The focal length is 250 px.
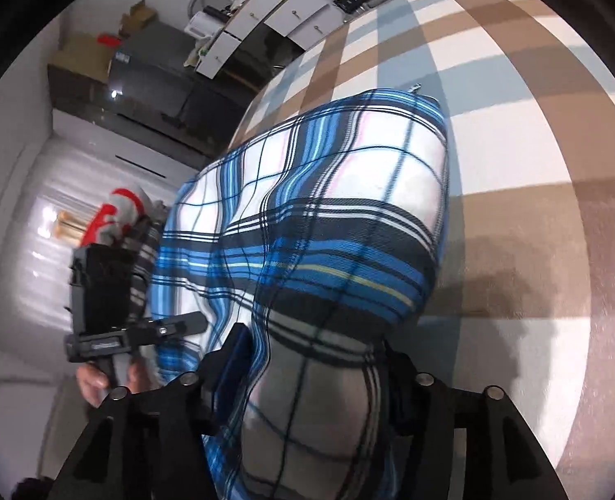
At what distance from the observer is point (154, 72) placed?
1187 millimetres

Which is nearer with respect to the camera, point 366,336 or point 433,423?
point 433,423

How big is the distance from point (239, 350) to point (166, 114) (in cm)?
221.4

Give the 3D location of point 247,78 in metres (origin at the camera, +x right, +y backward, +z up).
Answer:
(-0.426, -1.483, 1.241)

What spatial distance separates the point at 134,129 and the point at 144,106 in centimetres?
39.1

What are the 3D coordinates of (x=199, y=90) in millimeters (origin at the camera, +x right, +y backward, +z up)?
(-758, -1416, 1138)

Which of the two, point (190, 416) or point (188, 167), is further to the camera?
point (188, 167)

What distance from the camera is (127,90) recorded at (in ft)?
4.261

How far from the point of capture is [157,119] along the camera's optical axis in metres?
1.728

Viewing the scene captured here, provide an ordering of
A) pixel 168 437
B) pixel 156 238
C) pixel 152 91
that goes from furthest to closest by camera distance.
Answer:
1. pixel 152 91
2. pixel 156 238
3. pixel 168 437

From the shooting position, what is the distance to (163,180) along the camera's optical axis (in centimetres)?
261.2

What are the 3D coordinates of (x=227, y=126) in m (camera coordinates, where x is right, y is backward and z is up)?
(-0.634, -1.770, 0.987)

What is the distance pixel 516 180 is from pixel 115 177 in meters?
3.294

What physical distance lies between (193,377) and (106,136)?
9.869 feet

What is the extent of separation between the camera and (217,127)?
177.5 centimetres

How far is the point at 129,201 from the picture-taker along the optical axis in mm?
422

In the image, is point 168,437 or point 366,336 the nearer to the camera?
point 168,437

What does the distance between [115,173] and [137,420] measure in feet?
10.658

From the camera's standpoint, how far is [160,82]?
1.286 meters

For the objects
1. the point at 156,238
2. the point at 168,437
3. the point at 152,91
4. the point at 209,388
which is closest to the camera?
the point at 168,437

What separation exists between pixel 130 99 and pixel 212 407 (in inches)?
95.39

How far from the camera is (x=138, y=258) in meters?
0.429

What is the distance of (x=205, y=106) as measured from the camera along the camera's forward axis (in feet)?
5.125
